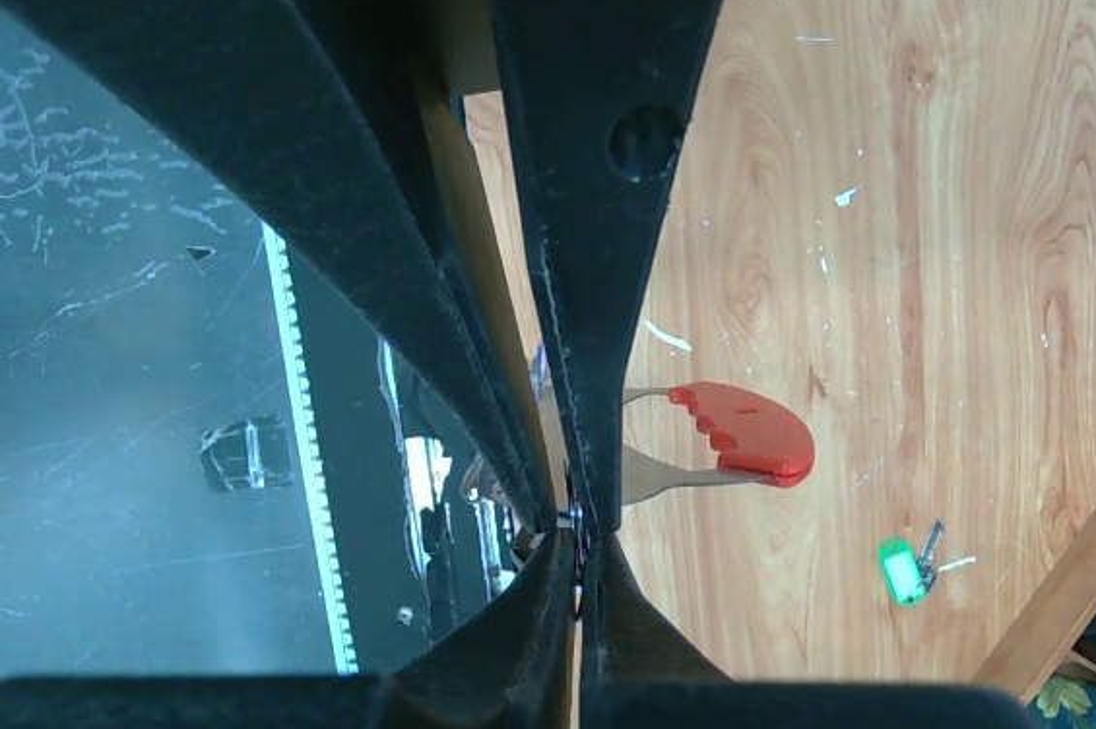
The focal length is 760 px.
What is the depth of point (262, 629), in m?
0.51
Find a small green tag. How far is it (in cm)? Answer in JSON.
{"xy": [899, 561], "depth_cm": 50.2}
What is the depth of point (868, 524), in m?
0.50
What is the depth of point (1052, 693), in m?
0.51
